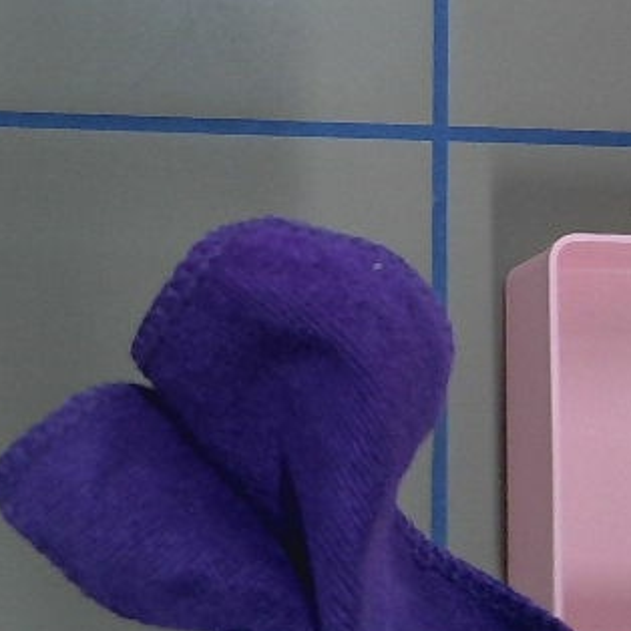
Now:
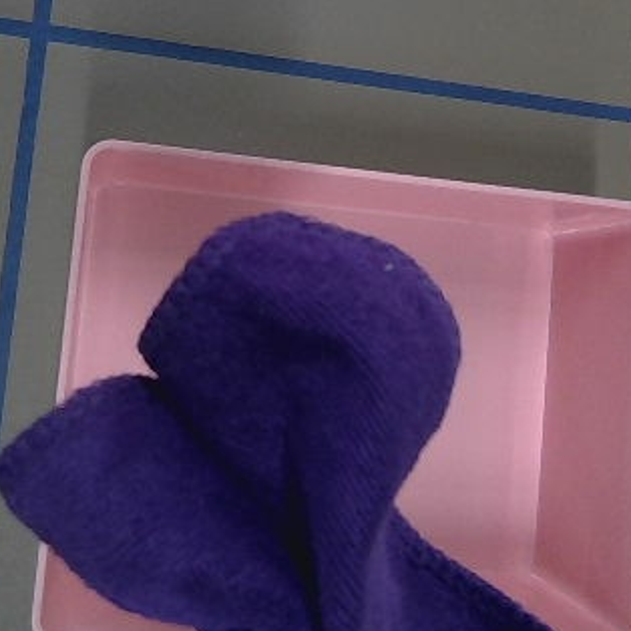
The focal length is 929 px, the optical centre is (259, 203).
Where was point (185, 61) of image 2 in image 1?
[575, 146]
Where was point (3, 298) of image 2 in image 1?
hidden
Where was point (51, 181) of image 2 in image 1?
[466, 272]
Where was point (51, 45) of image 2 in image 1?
[451, 144]
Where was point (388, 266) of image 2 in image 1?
moved
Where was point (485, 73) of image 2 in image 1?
out of view
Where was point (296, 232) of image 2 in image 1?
moved
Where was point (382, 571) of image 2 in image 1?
on the gripper
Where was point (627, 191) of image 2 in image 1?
out of view
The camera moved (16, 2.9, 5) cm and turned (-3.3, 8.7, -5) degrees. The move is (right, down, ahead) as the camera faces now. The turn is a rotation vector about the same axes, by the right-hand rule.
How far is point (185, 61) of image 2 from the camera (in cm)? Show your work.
In image 1: (575, 146)
Lens distortion: small
Corrected for the turn = (575, 146) rotated by (3.3, -8.7, 5) degrees = (431, 116)
Disparity in x = 431 - 185 = 246 px
Pixels from centre = 431 - 259 = 172 px
Depth = (focal length * move right - pixels from centre * move ahead) / disparity = (929 * 16 - 172 * 5) / 246 = (14864 - 860) / 246 = 14004 / 246 = 56.9 cm
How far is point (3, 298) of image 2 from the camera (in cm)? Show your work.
In image 1: hidden, so can't triangulate
Estimated depth: about 53.8 cm
